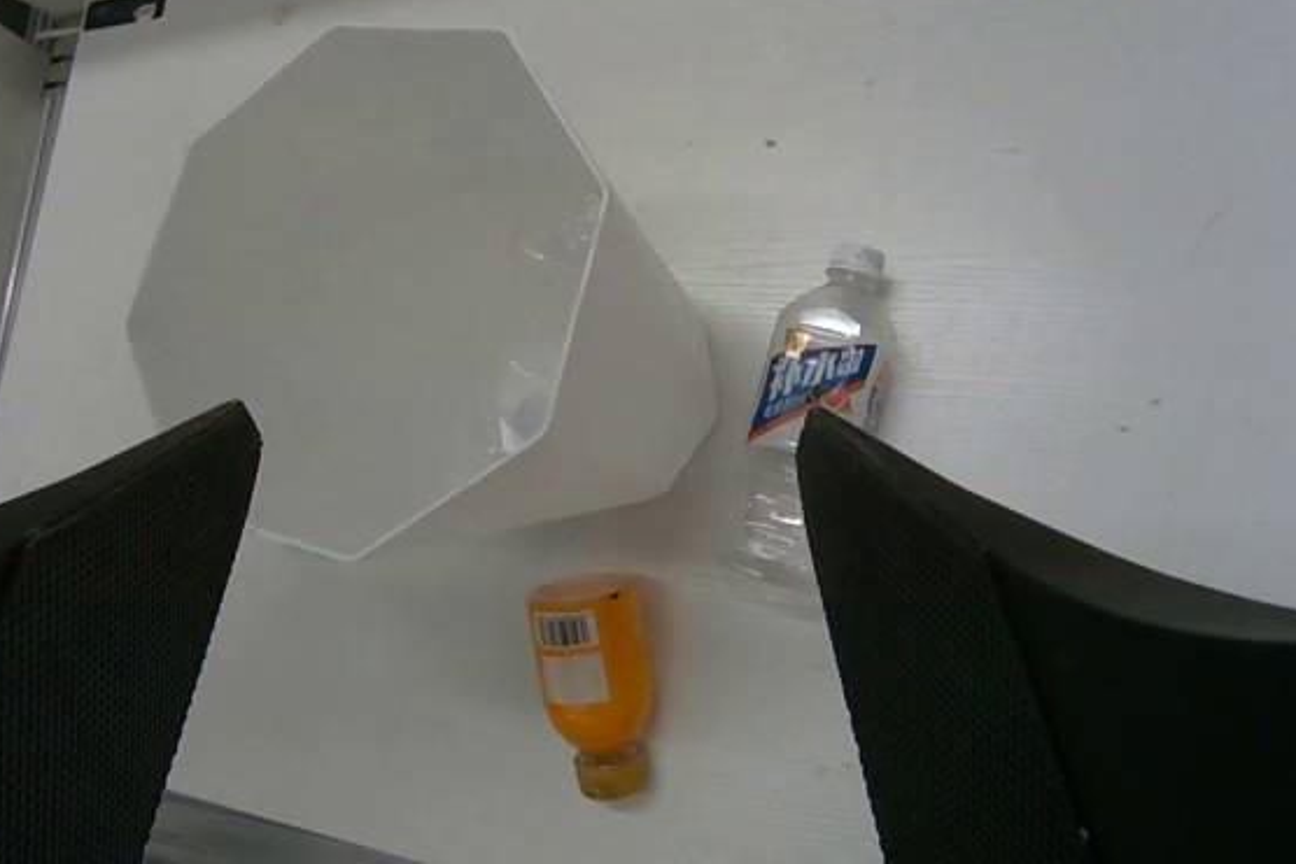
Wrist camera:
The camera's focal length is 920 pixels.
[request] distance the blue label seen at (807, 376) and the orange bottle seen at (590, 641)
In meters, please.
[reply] ~0.188 m
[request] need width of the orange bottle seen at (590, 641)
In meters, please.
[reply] Best guess: 0.061 m.
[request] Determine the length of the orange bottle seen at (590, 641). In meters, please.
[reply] 0.122 m or so.
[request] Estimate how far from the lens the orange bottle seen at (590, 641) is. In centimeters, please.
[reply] Estimated at 50.3 cm.
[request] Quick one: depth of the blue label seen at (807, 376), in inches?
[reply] Its depth is about 19.5 in.
